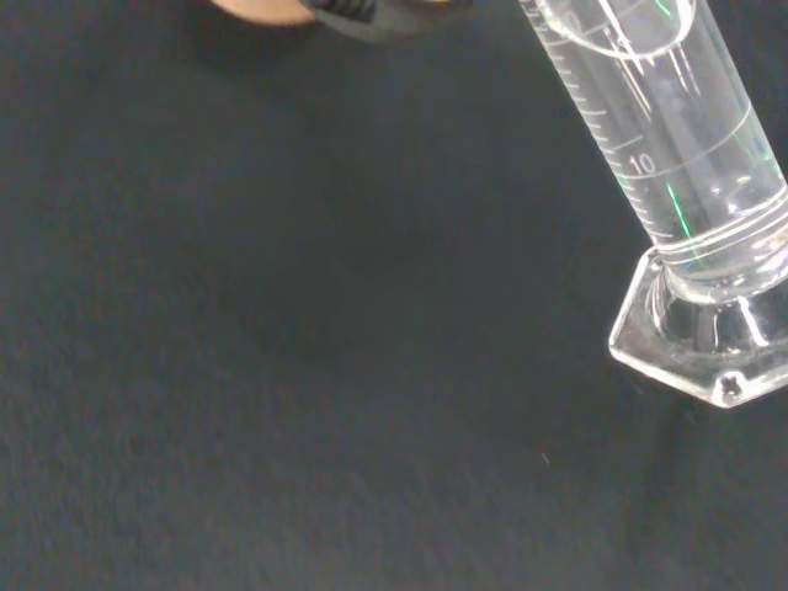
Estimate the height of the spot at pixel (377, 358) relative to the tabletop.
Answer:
0.0 centimeters
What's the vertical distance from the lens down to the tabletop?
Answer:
25.2 centimeters
